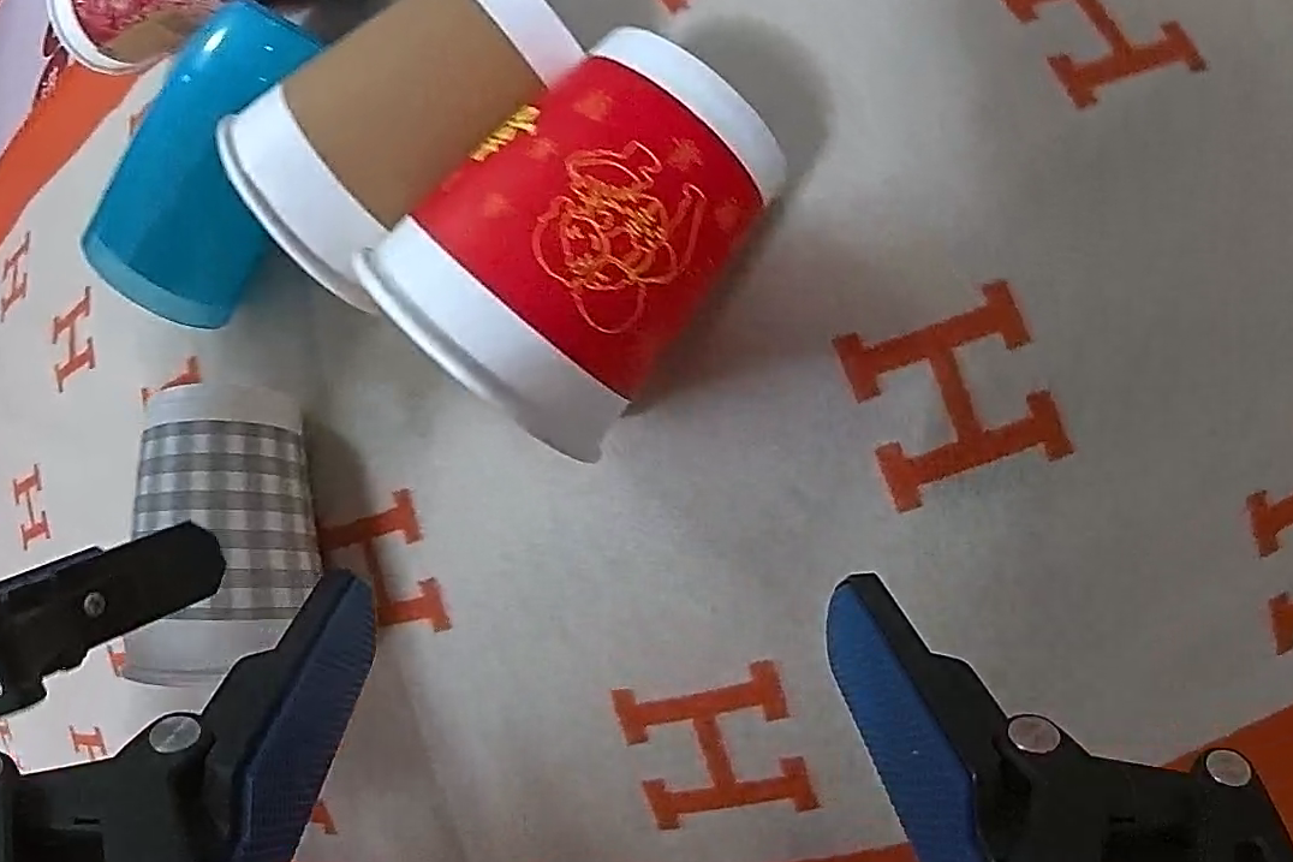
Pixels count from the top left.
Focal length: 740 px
From the lens, the blue cup located at <168, 238> is about 8.1 in away.
Side to side, the width of the red paper cup located at <549, 272> is about 2.2 in.
The red paper cup located at <549, 272> and the blue cup located at <168, 238> are 5.9 in apart.
